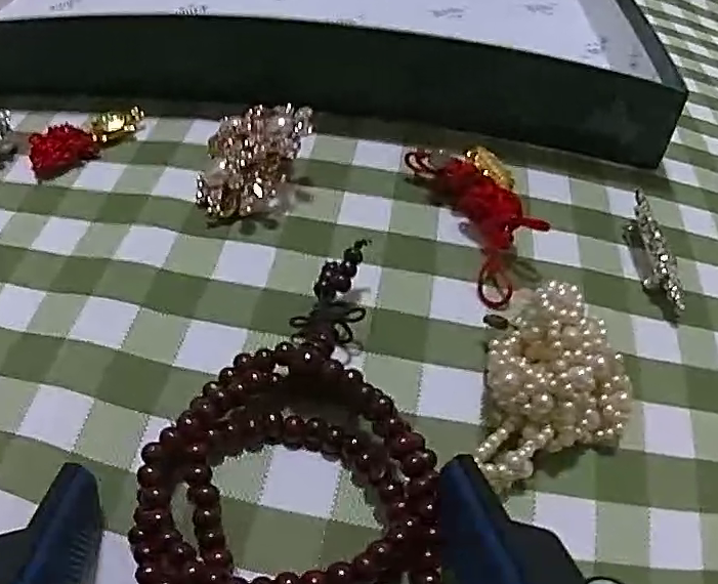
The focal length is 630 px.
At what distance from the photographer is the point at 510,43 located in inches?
10.64

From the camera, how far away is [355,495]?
125 mm

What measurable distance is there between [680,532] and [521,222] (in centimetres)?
9.0

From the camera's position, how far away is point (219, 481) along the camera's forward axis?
0.12 meters

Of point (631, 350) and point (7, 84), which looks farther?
point (7, 84)

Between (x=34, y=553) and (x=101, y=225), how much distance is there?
0.12 metres

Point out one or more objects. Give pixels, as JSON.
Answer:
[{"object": "dark red bead necklace", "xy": [285, 515]}, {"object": "pearl strand", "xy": [561, 382]}]

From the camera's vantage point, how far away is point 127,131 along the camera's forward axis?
0.20 m

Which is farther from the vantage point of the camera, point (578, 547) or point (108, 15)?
point (108, 15)

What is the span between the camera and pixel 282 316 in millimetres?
155

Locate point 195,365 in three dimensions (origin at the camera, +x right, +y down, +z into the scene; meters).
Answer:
(-0.038, 0.017, 0.143)

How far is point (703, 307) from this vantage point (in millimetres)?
170

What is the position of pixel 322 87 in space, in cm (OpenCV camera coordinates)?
(-1.1, -7.1, 20.9)

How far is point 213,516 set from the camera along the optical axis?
0.378ft

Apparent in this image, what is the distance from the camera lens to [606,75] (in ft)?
0.62

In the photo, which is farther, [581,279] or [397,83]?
[397,83]

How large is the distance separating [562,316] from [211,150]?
11.6cm

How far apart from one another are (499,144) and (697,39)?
222mm
